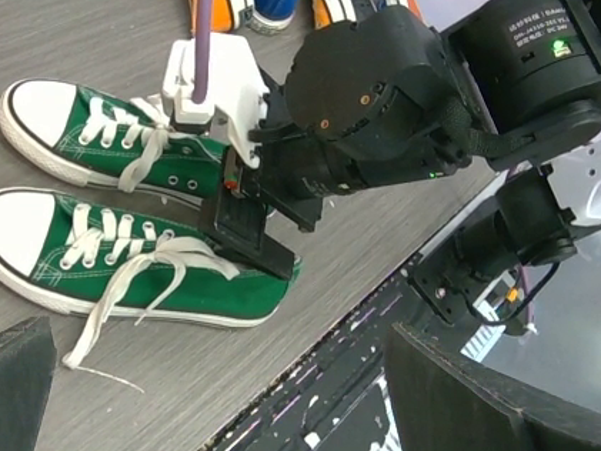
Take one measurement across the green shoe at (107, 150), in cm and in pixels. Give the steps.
Real size ≈ 7.6 cm
Edges: (102, 186), (116, 99)
Size in pixels = √((116 − 102)² + (186 − 99)²) = 88 px
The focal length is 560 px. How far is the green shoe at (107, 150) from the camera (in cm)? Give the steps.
Distance from the camera = focal length × real size / size in pixels = 560 × 7.6 / 88 = 48.4 cm
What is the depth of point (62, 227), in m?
0.426
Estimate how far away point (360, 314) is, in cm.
55.6
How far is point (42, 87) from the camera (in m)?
0.470
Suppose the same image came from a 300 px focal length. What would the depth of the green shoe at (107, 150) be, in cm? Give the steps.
Distance from the camera = focal length × real size / size in pixels = 300 × 7.6 / 88 = 25.9 cm
